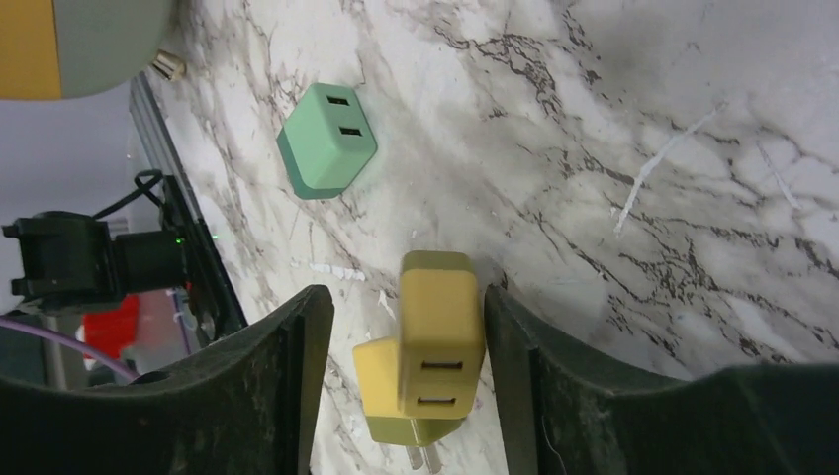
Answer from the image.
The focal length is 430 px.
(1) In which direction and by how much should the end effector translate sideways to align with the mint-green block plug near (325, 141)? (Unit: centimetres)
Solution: 3.9 left
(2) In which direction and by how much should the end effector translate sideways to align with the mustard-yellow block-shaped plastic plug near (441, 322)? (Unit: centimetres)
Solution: 1.2 right
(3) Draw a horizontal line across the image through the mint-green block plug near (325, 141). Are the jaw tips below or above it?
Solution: below
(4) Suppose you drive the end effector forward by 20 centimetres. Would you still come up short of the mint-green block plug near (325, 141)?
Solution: no
